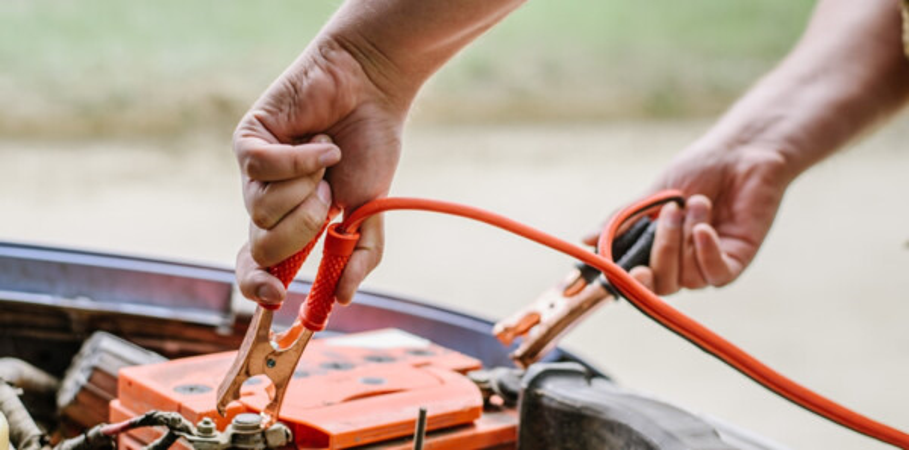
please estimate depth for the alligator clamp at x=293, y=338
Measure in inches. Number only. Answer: 25.7
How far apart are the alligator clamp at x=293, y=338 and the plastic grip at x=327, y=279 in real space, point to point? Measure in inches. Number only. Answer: 1.6
